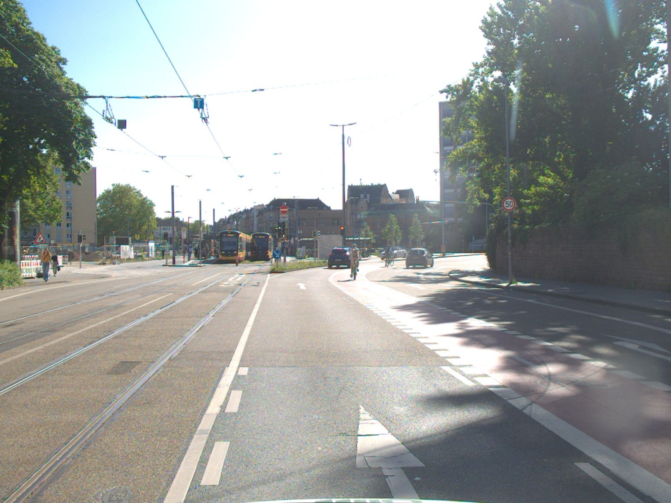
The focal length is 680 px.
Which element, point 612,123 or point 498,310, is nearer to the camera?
point 498,310

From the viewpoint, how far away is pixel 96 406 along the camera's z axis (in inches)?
268

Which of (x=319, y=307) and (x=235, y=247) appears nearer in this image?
(x=319, y=307)

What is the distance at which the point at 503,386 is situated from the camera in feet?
25.5

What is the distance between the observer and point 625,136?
97.2 feet

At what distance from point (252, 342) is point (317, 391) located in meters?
4.00

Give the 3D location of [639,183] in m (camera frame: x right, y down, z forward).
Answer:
(11.69, -2.49, 26.04)

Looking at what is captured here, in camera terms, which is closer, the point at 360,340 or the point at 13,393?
the point at 13,393

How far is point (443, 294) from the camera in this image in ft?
78.5

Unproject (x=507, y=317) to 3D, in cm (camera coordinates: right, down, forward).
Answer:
(395, 145, 1555)

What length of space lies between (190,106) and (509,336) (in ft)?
41.0

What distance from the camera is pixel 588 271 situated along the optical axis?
89.9 feet

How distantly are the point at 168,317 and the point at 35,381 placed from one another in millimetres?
7749

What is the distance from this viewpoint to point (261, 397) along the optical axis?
710 cm

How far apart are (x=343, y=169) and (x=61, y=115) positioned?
34919mm

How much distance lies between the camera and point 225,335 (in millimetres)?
12468

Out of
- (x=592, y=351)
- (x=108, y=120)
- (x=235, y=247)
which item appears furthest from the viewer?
(x=235, y=247)

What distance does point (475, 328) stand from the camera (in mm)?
13428

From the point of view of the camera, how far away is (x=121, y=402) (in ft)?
23.3

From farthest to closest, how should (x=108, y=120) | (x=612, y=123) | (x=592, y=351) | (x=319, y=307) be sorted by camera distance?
(x=612, y=123)
(x=108, y=120)
(x=319, y=307)
(x=592, y=351)

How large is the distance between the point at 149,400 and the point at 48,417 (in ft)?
3.24

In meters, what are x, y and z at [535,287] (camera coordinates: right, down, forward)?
(7.85, 1.36, 26.55)

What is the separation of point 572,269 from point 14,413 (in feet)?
85.5
